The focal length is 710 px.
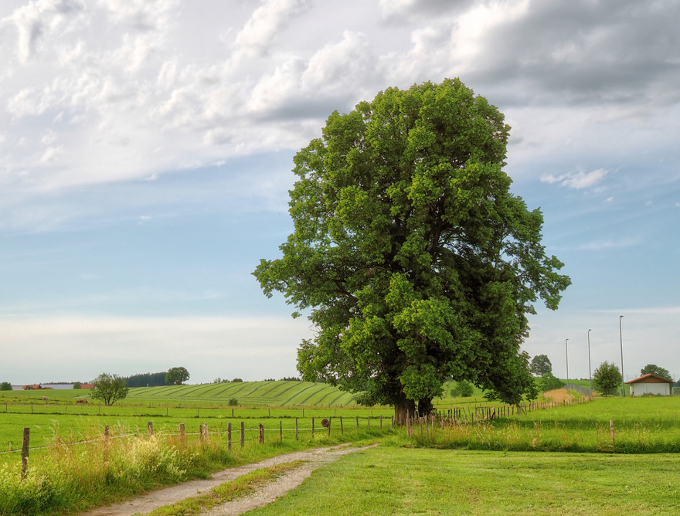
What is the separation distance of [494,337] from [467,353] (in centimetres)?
234

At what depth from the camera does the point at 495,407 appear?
6311cm

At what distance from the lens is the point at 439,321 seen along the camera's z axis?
2917cm

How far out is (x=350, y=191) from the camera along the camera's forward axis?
3321 cm

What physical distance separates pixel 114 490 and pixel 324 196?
73.9 ft

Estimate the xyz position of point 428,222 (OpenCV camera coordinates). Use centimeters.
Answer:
(420, -170, 3426)

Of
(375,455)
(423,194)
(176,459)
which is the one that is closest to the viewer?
(176,459)

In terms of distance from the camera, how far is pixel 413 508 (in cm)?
1383

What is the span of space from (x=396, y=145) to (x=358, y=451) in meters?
14.8

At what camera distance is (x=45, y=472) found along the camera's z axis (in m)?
14.1

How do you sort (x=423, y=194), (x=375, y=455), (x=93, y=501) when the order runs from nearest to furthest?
(x=93, y=501)
(x=375, y=455)
(x=423, y=194)

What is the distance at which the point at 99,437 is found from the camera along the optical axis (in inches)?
679

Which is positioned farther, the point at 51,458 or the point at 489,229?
the point at 489,229

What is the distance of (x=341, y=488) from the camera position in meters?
16.3

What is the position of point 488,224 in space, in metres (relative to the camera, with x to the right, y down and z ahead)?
(6.95, -1.60, 33.87)

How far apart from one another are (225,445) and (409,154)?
50.9ft

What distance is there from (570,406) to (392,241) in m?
52.4

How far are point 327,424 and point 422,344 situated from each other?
54.2 feet

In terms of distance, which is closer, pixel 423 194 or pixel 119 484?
pixel 119 484

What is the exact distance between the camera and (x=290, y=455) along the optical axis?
25928 mm

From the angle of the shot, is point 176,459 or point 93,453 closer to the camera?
point 93,453

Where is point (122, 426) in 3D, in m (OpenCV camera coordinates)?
(-5.46, 4.21, 17.62)

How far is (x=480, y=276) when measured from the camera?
112 ft
